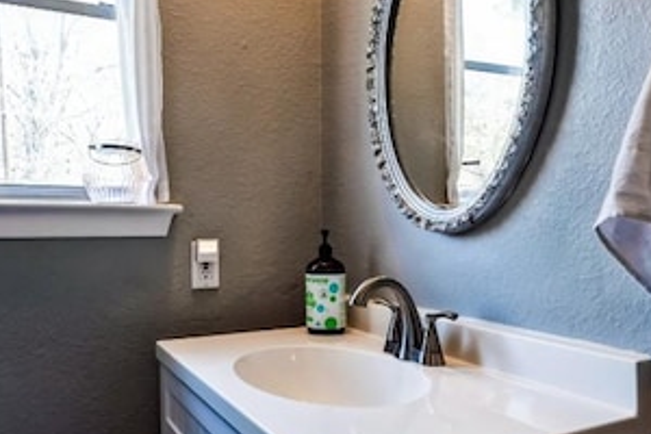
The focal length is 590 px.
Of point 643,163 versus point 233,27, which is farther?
point 233,27

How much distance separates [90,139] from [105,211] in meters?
0.18

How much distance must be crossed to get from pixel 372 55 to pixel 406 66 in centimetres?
10

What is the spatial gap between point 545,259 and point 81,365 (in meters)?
0.95

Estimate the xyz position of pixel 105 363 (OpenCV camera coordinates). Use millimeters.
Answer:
(-483, 320, 1262)

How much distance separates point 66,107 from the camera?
127cm

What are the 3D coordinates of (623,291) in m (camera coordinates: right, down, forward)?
(0.41, 0.10, 0.84)

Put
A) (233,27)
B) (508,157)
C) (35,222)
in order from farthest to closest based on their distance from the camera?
(233,27), (35,222), (508,157)

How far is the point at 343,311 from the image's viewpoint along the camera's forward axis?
4.44ft

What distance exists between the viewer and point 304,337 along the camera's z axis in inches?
52.2

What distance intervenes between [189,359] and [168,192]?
0.38m

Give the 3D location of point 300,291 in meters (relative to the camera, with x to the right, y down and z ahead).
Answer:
(-0.07, 0.19, 1.49)

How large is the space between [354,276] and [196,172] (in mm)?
444

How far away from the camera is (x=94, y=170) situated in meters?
1.26

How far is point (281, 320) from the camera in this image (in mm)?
1463

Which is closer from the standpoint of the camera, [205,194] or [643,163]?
[643,163]

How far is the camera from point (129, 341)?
1.29 metres

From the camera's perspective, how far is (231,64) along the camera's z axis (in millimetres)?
1409

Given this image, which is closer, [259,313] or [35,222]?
[35,222]

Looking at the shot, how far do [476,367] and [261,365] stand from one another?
415 mm

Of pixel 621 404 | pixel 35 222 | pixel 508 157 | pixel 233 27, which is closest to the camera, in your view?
pixel 621 404

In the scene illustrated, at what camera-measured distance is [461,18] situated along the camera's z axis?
112 cm

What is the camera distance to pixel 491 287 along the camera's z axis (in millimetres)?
1043
